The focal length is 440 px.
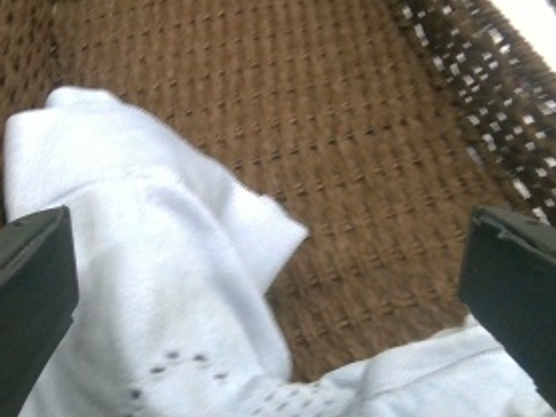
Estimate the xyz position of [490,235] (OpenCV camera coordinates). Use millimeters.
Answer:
(40, 5, 88)

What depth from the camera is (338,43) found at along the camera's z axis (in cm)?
30.5

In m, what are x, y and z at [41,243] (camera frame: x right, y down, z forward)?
(-0.043, 0.007, 0.075)

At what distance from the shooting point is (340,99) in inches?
11.13

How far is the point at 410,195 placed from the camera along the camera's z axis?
10.11 inches

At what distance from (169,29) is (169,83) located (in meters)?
0.050

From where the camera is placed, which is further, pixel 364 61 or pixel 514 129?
pixel 364 61

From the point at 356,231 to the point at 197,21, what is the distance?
18.5cm

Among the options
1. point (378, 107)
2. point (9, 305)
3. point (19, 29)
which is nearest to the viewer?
point (9, 305)

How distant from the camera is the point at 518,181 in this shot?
0.263 meters

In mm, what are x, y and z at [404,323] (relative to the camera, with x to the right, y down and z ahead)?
(61, 56, 223)

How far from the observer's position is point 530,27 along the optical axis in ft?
0.765

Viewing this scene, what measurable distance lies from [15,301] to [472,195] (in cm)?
24.8

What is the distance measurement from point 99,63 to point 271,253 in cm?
19.3

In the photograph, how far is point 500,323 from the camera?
0.088 metres

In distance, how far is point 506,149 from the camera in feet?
0.860

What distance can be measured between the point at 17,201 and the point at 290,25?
0.785ft

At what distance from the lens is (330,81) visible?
28.9 centimetres

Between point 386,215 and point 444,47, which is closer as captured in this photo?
point 386,215

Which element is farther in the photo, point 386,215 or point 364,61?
point 364,61

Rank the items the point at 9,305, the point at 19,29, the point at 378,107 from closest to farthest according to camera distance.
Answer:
the point at 9,305
the point at 19,29
the point at 378,107

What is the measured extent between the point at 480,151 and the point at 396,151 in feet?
0.164

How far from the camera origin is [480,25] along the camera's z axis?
25.7cm
